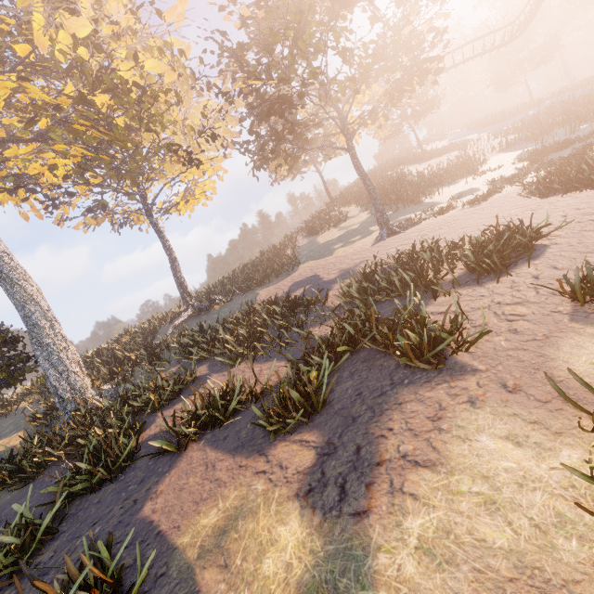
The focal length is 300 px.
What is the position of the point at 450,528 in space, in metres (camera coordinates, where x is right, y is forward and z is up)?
(1.80, 3.48, -2.71)

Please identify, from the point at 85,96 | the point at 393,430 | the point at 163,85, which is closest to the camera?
the point at 393,430

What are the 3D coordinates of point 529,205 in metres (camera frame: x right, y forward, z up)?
(10.73, 13.70, 4.22)

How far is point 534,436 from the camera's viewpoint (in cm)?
416

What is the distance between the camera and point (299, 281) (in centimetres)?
1906

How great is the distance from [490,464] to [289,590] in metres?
3.00

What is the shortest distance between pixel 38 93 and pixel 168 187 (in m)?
13.0

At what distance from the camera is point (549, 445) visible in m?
3.98

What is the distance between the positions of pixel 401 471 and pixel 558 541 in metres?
1.74

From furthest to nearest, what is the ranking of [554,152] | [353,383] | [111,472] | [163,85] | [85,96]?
[554,152] > [163,85] > [85,96] > [111,472] > [353,383]

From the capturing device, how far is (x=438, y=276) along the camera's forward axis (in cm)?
1052

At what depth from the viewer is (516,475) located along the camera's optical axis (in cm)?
377

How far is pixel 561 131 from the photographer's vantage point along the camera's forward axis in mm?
25594

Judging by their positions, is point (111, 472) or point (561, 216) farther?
point (561, 216)

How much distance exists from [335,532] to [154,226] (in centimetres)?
2253

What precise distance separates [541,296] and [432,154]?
38.9 metres

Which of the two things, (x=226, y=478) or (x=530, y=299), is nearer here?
(x=226, y=478)

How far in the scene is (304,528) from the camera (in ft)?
13.5

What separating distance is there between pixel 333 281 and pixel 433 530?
507 inches

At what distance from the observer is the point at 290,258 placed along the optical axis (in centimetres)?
2470

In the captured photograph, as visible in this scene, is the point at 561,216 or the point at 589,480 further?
the point at 561,216

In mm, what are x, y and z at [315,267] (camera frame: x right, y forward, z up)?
(1261, 20688, 2036)

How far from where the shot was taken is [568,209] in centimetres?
1123
